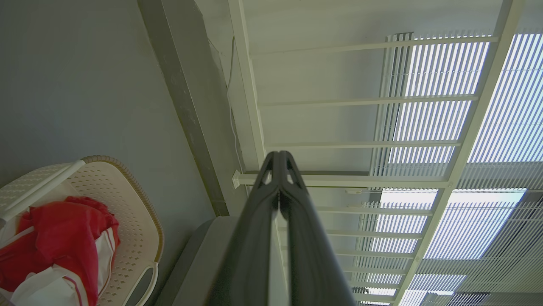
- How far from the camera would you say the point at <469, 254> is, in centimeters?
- Approximately 127.8 cm.
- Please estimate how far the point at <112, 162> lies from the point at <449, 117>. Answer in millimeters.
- Roughly 1133 mm.
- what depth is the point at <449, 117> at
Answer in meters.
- Somewhere near 0.835 m.
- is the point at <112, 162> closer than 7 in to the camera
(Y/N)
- N
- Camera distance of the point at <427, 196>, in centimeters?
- 102.5 cm, roughly.
